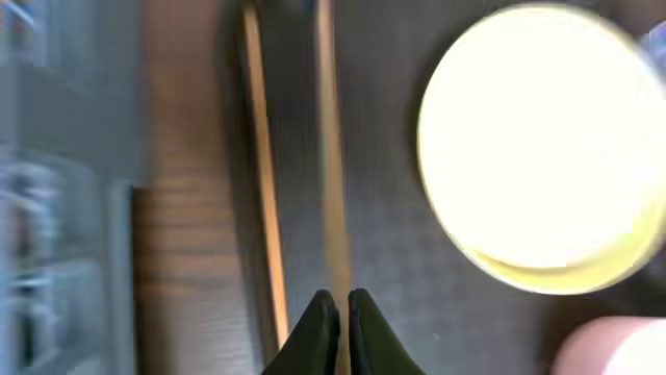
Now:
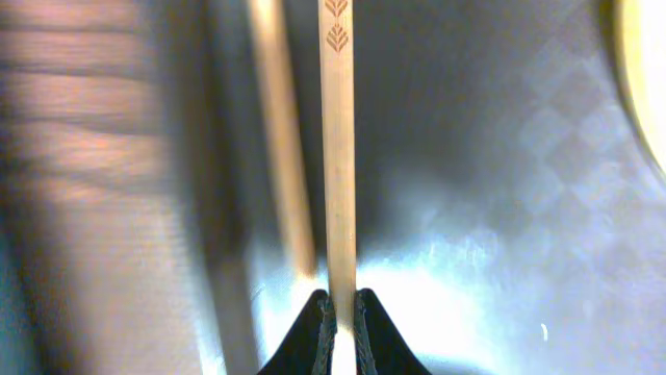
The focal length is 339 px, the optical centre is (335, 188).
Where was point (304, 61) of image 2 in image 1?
[298, 214]
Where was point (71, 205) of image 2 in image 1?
[174, 298]
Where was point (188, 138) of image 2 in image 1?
[243, 254]
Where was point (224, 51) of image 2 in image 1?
[261, 212]
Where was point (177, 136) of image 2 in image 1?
[237, 254]
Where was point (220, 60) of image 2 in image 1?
[259, 217]
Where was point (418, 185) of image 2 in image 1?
[356, 265]
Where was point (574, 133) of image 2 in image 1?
[420, 233]
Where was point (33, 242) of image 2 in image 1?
[148, 324]
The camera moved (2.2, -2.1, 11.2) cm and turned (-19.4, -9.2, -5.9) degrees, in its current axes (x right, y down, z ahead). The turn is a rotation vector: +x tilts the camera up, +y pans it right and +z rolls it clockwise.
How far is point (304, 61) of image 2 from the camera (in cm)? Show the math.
Same point in image 1: (298, 214)
Lens distortion: small
With the camera's turn undone = (298, 214) rotated by (19.4, 9.2, 5.9) degrees = (356, 96)
Parallax in x = 356 − 304 = 52 px
Pixels from centre = 356 − 335 = 21 px
Depth = (focal length × move right − pixels from centre × move ahead) ÷ parallax = (339 × 2.2 − 21 × 11.2) ÷ 52 = (745.8 − 235.2) ÷ 52 = 510.6 ÷ 52 = 9.8 cm
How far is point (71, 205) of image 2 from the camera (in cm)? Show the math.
Same point in image 1: (174, 298)
Lens distortion: small
With the camera's turn undone = (174, 298) rotated by (19.4, 9.2, 5.9) degrees = (238, 164)
Parallax in x = 238 − 71 = 167 px
Pixels from centre = 238 − 335 = -97 px
Depth = (focal length × move right − pixels from centre × move ahead) ÷ parallax = (339 × 2.2 − (-97) × 11.2) ÷ 167 = (745.8 − (-1086.4)) ÷ 167 = 1832.2 ÷ 167 = 11.0 cm
